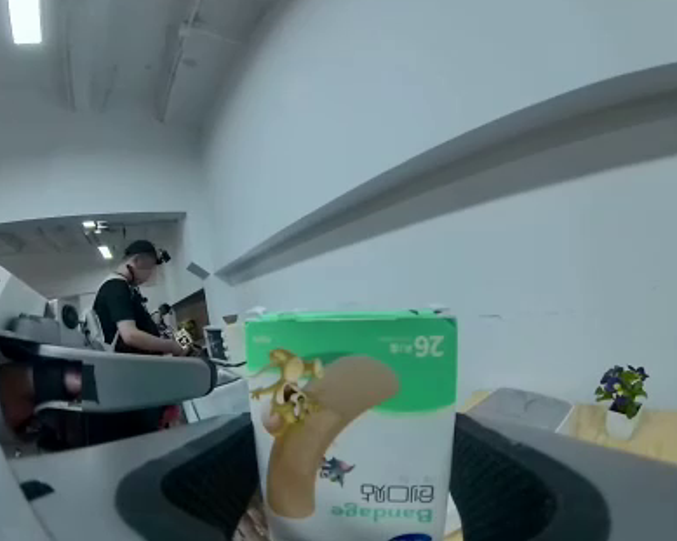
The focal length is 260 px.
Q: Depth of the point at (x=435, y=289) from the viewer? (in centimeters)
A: 82.2cm
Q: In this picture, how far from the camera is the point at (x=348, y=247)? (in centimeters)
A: 112.3cm
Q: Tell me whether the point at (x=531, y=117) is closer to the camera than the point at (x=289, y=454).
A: No
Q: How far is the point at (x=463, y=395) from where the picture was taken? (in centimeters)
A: 75.4cm
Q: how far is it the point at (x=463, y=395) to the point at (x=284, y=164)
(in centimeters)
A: 122.1cm
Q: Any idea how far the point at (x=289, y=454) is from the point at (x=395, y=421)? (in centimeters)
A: 3.7cm
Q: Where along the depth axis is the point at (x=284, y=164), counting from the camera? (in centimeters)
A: 120.5cm
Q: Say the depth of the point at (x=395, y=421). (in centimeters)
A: 6.8cm
